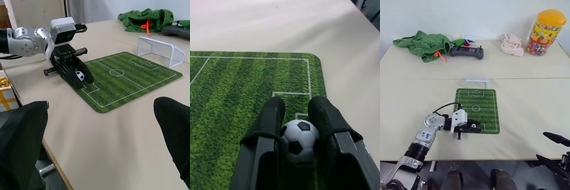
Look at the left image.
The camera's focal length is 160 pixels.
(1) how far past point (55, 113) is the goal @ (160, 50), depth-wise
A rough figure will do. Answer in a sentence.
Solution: It's 17 centimetres deeper.
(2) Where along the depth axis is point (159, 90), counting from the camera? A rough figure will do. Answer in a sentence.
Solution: The depth is 30 centimetres.
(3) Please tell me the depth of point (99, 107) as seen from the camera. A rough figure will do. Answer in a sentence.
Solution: It's 26 centimetres away.
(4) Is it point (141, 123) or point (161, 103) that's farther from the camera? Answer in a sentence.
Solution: Point (141, 123) is deeper.
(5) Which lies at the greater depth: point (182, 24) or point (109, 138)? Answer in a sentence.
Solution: I think point (182, 24).
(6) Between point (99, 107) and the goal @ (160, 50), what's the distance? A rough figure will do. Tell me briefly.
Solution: About 28 centimetres, straight-line.
